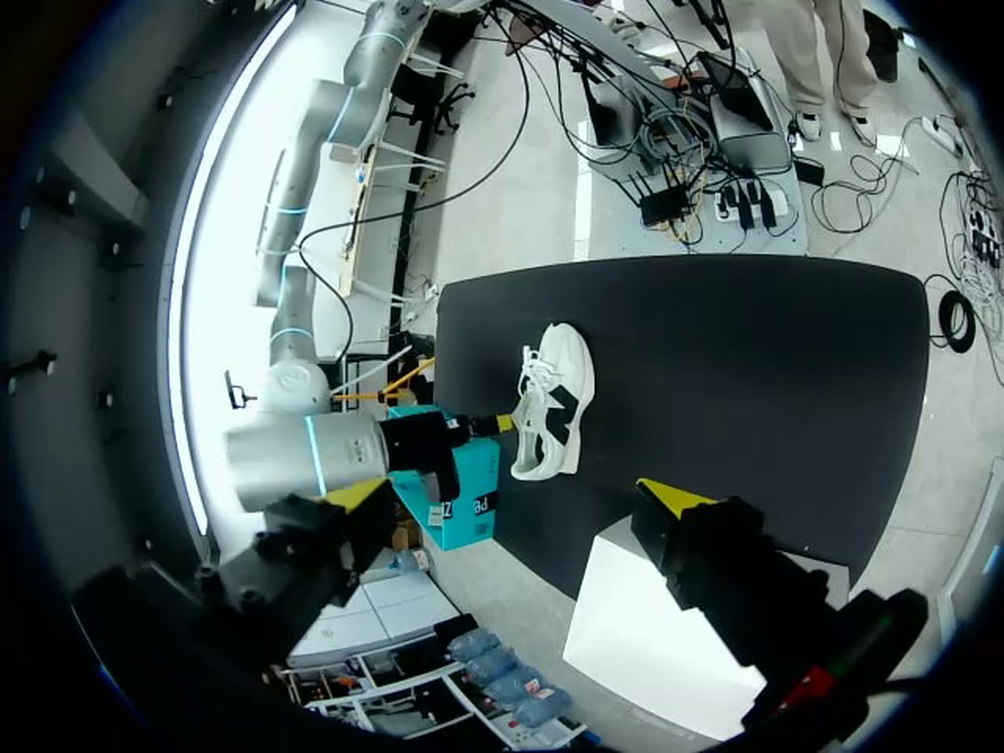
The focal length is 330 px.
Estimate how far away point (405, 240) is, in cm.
346.4
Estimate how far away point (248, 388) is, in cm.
257.8
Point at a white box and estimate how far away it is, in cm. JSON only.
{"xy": [661, 634], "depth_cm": 29.1}
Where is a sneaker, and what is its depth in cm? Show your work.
Location: (551, 402)
Opposite edges: (542, 480), (565, 324)
Apparent span = sqrt((565 - 542)^2 + (480 - 324)^2) = 158 px
Physical span: about 28.3 cm
Depth = focal length * physical span / apparent span = 330 * 28.3 / 158 = 59.1 cm
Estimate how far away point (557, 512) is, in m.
0.643
